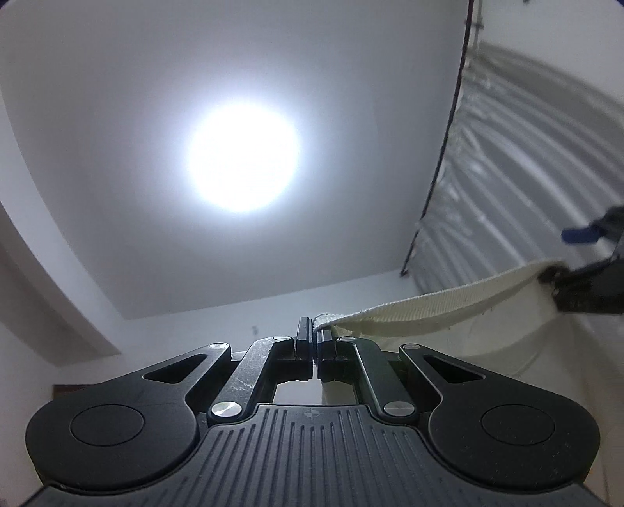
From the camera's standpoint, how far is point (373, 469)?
0.150 ft

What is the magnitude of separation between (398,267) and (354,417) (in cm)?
254.0

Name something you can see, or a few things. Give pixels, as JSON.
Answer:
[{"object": "ribbed band", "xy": [437, 304]}, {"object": "bright round ceiling light", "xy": [244, 156]}]

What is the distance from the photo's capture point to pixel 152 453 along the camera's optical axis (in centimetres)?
4.3

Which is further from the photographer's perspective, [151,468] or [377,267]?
[377,267]

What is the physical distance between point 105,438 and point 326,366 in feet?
0.260

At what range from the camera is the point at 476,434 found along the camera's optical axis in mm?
49

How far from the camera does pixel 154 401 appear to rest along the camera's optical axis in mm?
60

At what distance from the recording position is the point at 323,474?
0.147 ft

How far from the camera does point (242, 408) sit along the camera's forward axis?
6.3cm

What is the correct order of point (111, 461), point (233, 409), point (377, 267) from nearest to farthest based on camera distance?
point (111, 461) < point (233, 409) < point (377, 267)

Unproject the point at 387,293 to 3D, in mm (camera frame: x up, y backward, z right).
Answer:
(-294, -2325, 595)

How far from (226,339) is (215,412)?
2295 millimetres

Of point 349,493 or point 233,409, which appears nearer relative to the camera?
point 349,493

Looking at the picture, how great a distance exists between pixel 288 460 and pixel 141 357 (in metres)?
2.611

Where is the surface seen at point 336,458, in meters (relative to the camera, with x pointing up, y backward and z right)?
(-0.041, -0.049, 0.005)

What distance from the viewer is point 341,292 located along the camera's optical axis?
2.380 meters

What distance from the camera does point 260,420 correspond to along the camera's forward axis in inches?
2.38
